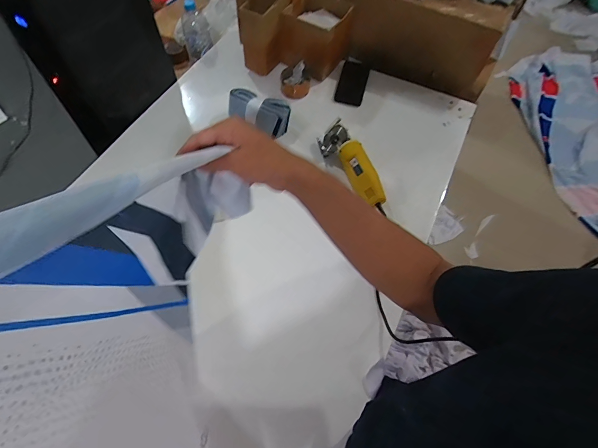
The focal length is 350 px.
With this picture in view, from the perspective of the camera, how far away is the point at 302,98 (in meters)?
0.98

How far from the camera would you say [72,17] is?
0.72 meters

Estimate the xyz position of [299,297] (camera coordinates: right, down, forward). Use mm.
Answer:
(2, 146, 688)

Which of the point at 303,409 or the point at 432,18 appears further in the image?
the point at 432,18

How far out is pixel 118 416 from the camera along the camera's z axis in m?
0.33

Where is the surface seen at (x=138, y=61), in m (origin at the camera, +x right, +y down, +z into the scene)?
(-0.396, -0.403, 0.868)

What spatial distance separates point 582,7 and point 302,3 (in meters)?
1.76

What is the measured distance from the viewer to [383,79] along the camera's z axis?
1.00 metres

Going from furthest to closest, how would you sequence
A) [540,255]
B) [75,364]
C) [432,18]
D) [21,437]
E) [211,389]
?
[540,255], [432,18], [211,389], [75,364], [21,437]

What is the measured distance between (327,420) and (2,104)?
79.1cm

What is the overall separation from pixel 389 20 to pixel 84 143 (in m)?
0.83

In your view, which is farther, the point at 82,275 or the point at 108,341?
the point at 108,341

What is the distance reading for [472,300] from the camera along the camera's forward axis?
0.40m

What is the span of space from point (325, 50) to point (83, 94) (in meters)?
0.62

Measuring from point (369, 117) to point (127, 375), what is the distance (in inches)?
35.36

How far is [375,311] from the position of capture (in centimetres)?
65.8

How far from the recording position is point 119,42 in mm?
818

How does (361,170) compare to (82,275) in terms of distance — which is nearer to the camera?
(82,275)

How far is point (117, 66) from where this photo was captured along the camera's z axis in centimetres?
83.9

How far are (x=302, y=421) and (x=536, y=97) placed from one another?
230.5 centimetres

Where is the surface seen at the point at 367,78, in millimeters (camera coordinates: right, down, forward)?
(200, -429, 1030)

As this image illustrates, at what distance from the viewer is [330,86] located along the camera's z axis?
1.02 metres

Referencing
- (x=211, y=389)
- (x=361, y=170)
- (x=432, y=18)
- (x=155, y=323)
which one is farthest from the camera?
(x=432, y=18)
